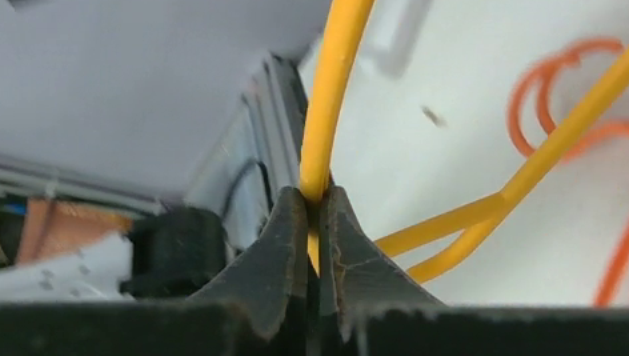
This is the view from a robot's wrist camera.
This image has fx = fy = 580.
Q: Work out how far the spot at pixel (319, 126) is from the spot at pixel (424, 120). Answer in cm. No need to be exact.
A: That's roughly 33 centimetres.
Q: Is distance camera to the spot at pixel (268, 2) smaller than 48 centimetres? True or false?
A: False
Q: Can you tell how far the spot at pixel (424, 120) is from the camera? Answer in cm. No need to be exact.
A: About 43 centimetres from the camera.
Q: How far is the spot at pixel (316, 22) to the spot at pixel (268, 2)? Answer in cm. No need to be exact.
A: Best guess: 7 centimetres.
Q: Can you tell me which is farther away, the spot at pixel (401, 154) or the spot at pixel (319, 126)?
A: The spot at pixel (401, 154).
